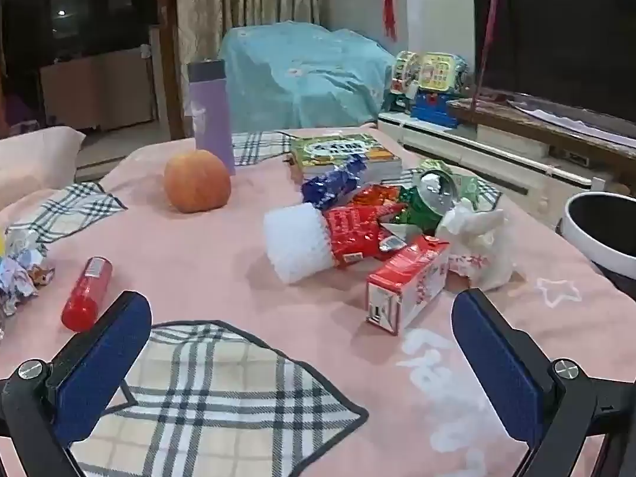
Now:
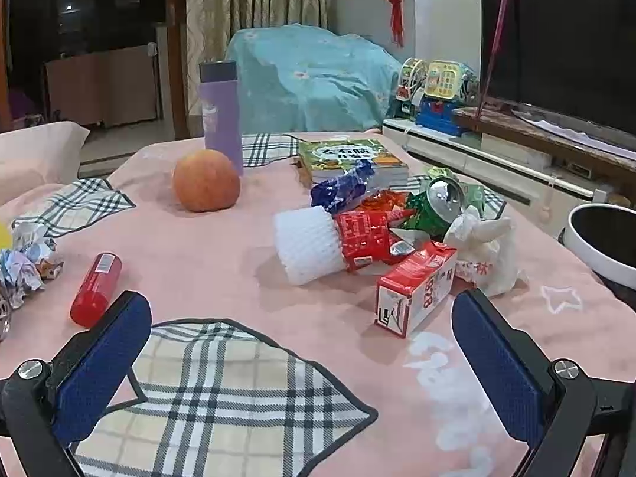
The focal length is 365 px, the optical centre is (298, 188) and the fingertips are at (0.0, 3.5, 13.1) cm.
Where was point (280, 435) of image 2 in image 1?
[269, 437]
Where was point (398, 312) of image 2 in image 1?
[389, 309]
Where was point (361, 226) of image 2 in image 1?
[349, 222]
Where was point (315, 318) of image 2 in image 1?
[306, 318]
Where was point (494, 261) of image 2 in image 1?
[489, 255]
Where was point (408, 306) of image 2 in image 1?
[399, 303]
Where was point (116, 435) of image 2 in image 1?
[106, 440]
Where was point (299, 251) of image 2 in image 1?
[289, 250]
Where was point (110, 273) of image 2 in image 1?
[101, 277]
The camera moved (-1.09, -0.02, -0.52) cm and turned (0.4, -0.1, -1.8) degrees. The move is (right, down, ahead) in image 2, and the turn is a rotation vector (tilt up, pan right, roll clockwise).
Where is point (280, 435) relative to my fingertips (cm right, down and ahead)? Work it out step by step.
In image 1: (269, 437)
Lens distortion: too large to triangulate
Depth by eye ≈ 18.9 cm
Right of the camera ≈ -1.1 cm
Down from the camera ≈ 15.4 cm
From the fingertips = (right, down, depth) - fingertips = (-1.1, 15.4, 18.9) - (0.0, 3.5, 13.1) = (-1.1, 11.9, 5.8) cm
Is that point where the fingertips would close? no
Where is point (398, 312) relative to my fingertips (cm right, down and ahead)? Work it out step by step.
In image 1: (389, 309)
Lens distortion: too large to triangulate
Depth by eye ≈ 26.4 cm
Right of the camera ≈ 7.7 cm
Down from the camera ≈ 9.6 cm
From the fingertips = (right, down, depth) - fingertips = (7.7, 9.6, 26.4) - (0.0, 3.5, 13.1) = (7.7, 6.1, 13.3) cm
Is that point where the fingertips would close? no
